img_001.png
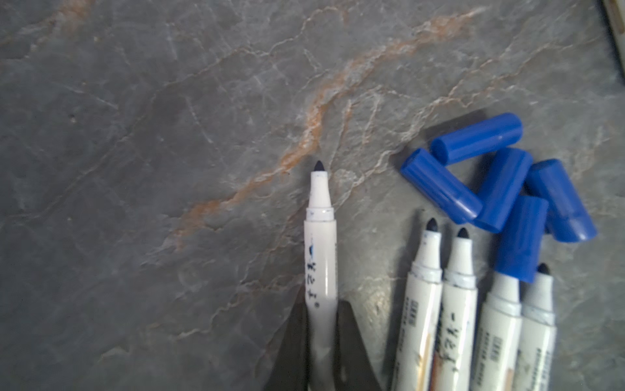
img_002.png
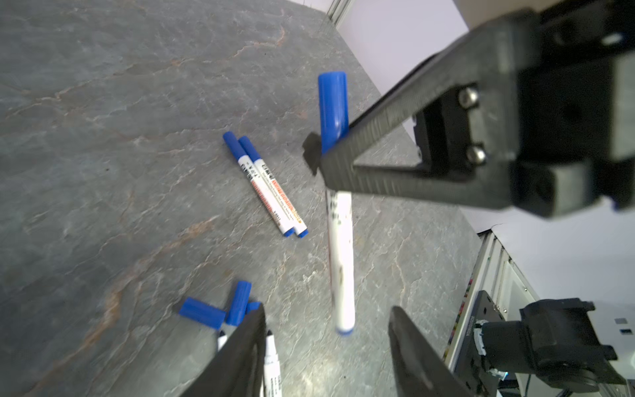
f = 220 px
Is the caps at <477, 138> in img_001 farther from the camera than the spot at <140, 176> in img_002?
no

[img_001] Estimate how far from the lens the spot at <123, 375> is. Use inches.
~3.7 in

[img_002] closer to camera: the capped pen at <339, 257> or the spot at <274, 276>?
the capped pen at <339, 257>

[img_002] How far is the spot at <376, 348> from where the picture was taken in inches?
~10.3 in

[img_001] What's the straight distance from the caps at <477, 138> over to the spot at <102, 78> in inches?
~6.4 in

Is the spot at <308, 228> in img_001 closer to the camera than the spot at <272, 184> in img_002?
yes

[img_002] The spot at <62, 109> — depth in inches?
~7.8 in

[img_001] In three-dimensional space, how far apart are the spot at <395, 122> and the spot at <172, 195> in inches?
~4.1 in

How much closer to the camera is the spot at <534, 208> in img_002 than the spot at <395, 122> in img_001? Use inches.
0.8 in

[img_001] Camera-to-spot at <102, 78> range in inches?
~3.7 in

